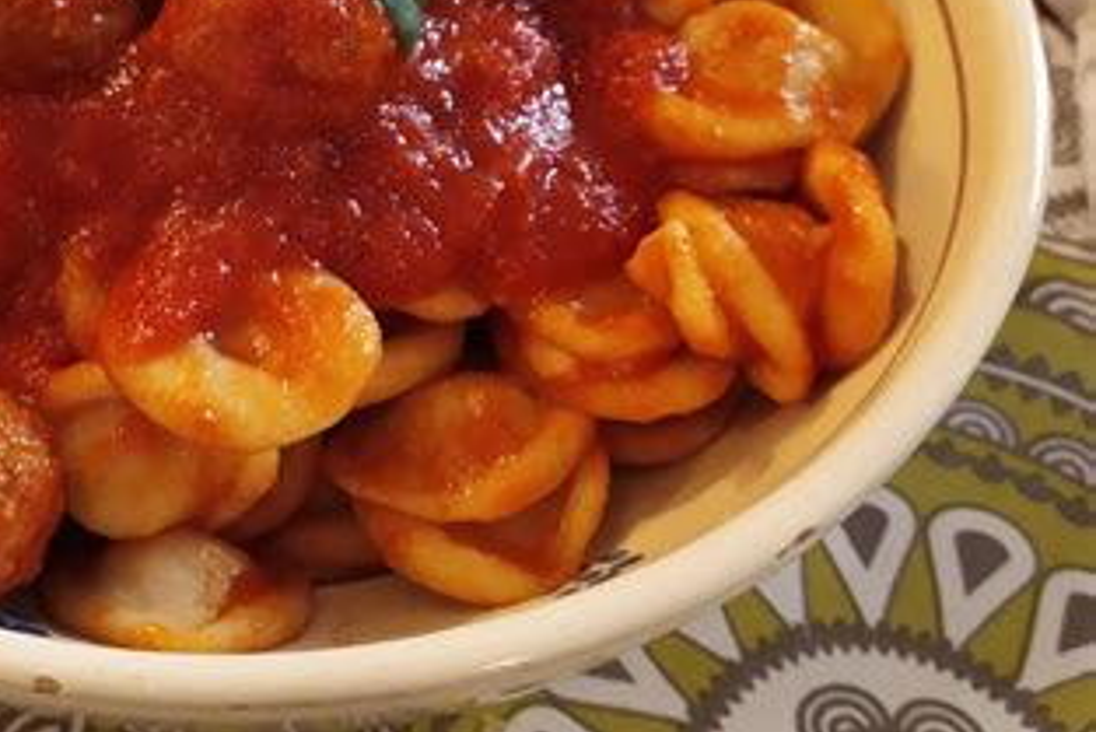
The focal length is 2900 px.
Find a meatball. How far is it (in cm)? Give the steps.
Location: (278, 36)
Endpoints: (166, 1), (390, 75)
Size in the image = √((390 - 166)² + (75 - 1)²) = 236 px
Physical size ≈ 3.1 cm
Depth = focal length × physical size / size in the image = 2900 × 3.1 / 236 = 38.1 cm
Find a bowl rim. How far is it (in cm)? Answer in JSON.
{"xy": [288, 667], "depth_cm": 34.4}
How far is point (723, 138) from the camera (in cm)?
40.0
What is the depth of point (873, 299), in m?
0.385
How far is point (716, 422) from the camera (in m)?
0.401
